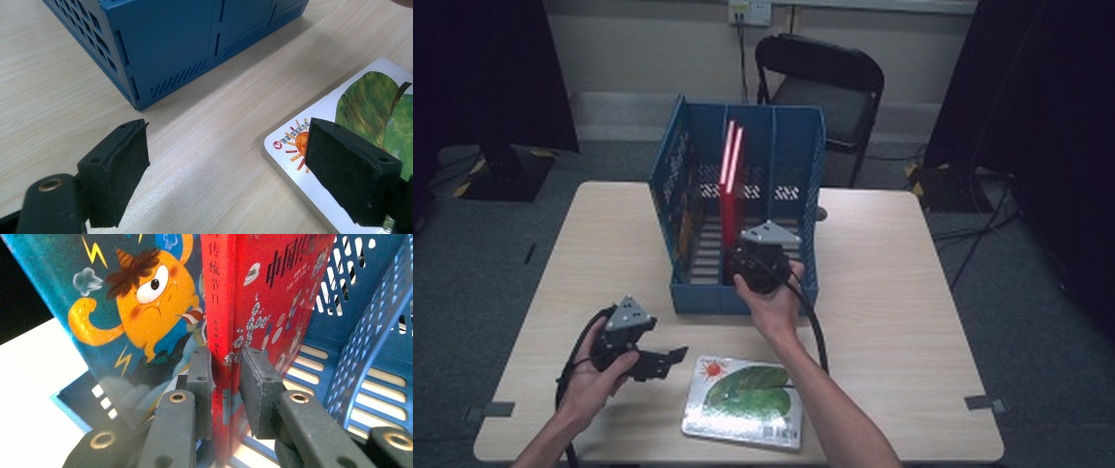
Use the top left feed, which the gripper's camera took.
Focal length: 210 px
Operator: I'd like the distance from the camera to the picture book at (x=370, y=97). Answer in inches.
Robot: ~7.5 in
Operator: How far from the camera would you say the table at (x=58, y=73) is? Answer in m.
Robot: ~0.192 m
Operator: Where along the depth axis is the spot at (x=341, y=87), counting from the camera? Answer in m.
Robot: ~0.194 m
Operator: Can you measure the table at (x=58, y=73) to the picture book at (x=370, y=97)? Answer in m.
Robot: ~0.284 m
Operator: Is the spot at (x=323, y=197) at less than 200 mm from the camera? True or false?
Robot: true
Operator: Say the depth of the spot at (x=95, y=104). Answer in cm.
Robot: ~17.7 cm
